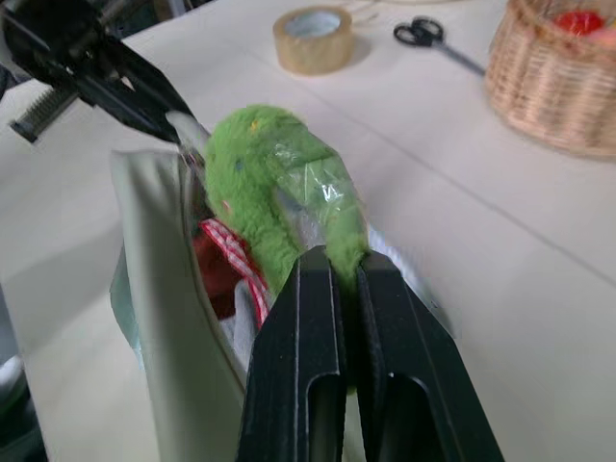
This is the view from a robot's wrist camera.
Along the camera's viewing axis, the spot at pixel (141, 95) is 19.2 cm out.
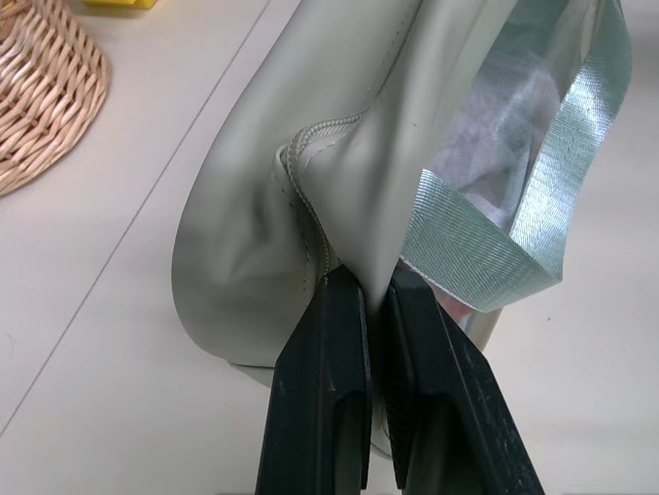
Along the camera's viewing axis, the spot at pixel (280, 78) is 10.3 cm out.
